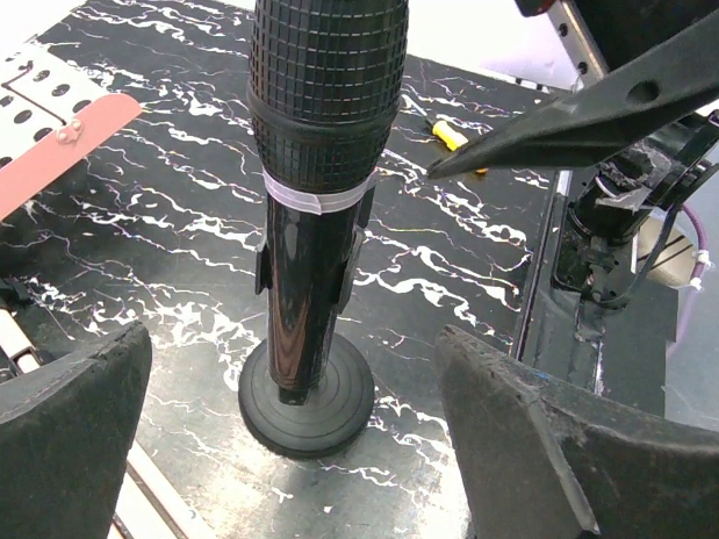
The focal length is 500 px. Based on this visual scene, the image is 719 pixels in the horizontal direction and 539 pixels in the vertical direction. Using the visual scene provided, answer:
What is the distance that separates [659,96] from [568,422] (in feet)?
0.47

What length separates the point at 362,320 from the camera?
17.94 inches

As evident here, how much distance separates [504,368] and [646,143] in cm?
41.6

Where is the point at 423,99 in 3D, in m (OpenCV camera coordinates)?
(0.080, -0.219, 0.660)

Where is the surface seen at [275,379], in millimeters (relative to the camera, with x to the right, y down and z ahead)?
(-46, 60, 270)

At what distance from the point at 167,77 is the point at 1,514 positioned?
25.93 inches

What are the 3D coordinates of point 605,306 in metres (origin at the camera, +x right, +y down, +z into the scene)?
(0.228, 0.034, 0.499)

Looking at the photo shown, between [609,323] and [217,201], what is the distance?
39.7 centimetres

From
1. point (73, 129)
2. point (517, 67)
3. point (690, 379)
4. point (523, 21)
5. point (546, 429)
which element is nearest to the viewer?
point (546, 429)

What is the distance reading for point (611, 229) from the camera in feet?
1.73

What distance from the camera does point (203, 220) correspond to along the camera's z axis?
497mm

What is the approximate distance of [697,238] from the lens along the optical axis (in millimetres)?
571

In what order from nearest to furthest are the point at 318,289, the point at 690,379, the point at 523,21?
the point at 318,289
the point at 690,379
the point at 523,21

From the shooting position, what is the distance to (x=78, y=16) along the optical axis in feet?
2.25

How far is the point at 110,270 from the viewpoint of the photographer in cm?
44.8

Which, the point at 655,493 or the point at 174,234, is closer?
the point at 655,493

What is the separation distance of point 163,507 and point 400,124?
485 mm

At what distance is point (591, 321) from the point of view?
1.608ft

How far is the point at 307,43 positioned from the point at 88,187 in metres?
0.47

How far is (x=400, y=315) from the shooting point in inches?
18.29

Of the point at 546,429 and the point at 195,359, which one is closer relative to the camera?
the point at 546,429

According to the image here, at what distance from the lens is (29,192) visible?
0.37 meters

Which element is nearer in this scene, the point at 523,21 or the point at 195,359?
the point at 195,359
